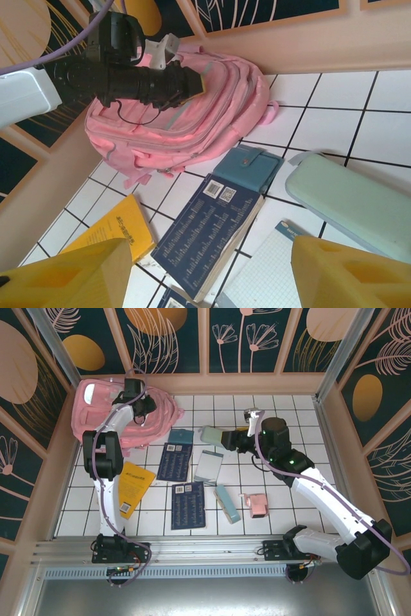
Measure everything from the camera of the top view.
Prompt: Check whether the white code label @ (214, 189) sits less than 90 cm away from the jaw tips.
A: No
B: Yes
Response: B

